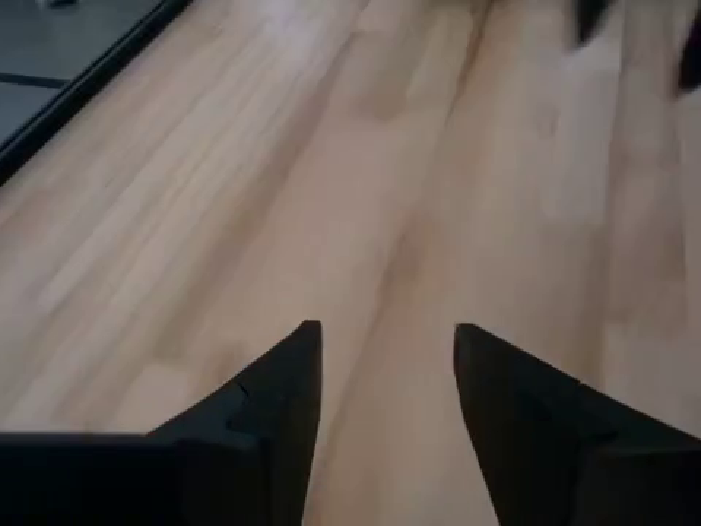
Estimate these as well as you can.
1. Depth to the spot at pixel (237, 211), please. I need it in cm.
~38.4cm
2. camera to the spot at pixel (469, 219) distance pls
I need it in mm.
~346mm
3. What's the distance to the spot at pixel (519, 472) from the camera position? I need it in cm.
~7.6cm
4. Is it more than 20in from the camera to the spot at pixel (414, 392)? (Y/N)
N
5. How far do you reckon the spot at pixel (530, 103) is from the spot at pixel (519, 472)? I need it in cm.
~40.1cm
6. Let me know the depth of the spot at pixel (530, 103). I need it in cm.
~41.3cm
